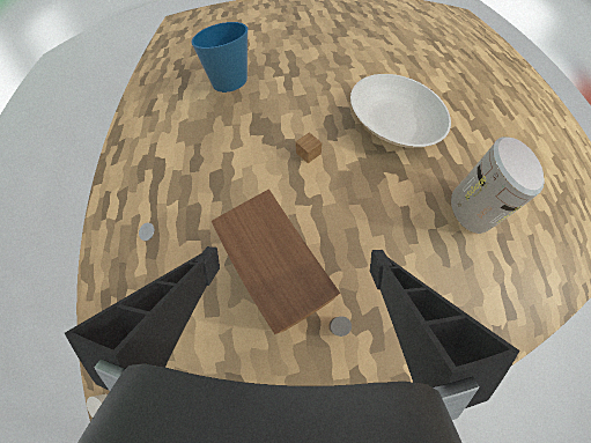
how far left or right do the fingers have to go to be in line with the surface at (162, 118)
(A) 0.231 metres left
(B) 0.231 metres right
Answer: (A) 0.231 metres left
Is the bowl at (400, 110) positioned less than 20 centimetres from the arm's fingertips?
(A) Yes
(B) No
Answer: (B) No
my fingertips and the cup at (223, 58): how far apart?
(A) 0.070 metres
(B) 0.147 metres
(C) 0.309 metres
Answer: (C) 0.309 metres
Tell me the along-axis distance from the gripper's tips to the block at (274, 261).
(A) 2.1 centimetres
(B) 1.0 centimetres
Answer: (B) 1.0 centimetres
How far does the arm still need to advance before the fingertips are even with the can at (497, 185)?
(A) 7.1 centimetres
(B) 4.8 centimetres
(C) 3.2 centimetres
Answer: (B) 4.8 centimetres
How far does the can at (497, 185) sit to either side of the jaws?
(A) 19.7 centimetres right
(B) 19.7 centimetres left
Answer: (A) 19.7 centimetres right
